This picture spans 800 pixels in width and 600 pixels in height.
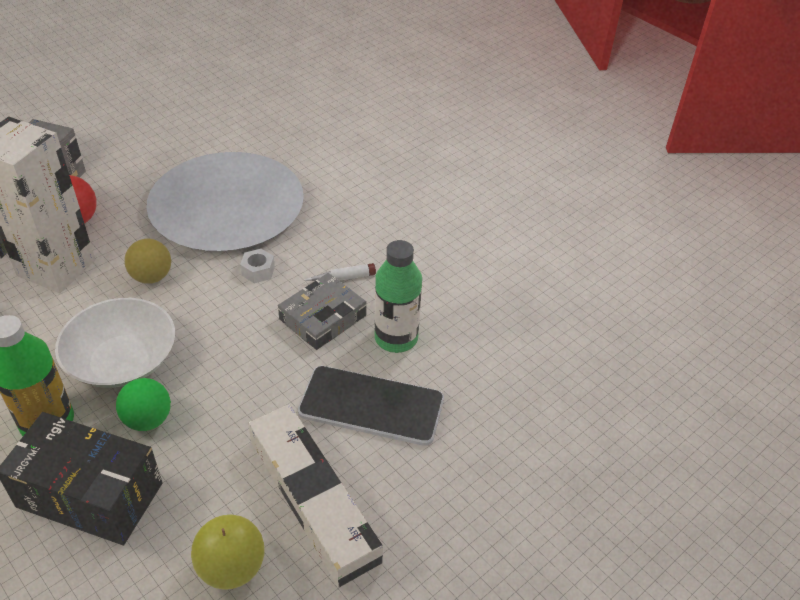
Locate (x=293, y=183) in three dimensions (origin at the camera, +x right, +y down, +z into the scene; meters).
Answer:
(-0.151, -0.166, 1.216)

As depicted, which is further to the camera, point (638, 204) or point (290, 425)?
point (638, 204)

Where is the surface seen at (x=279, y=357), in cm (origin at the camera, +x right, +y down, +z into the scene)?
(-14.2, 6.8, 101.0)

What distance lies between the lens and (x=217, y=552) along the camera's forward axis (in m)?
0.772

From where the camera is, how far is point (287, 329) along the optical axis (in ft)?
3.415

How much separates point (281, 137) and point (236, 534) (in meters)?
0.707

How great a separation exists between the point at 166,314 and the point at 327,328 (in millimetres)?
189

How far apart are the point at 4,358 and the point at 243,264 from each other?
0.331 meters

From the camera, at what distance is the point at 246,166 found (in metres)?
1.244

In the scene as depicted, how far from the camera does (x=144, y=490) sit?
84.9 centimetres

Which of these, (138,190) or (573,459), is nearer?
(573,459)

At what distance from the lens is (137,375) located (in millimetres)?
979

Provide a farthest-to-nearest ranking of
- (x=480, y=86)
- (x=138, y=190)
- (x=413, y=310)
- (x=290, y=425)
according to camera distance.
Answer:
(x=480, y=86) > (x=138, y=190) > (x=413, y=310) > (x=290, y=425)

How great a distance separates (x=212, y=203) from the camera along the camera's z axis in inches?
47.02

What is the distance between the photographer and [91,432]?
33.36 inches

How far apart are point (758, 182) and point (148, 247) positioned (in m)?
0.880

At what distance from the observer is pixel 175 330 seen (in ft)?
3.392
